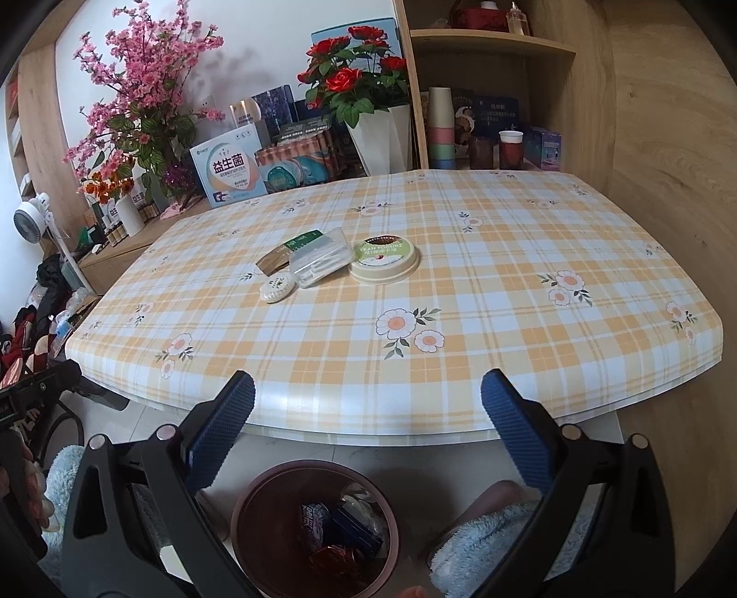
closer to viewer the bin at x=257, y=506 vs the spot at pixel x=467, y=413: the spot at pixel x=467, y=413
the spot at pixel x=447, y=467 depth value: 561 mm
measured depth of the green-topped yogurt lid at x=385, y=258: 326 mm
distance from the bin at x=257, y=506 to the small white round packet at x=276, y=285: 373 mm
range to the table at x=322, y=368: 242 mm
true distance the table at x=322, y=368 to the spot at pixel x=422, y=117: 617 mm
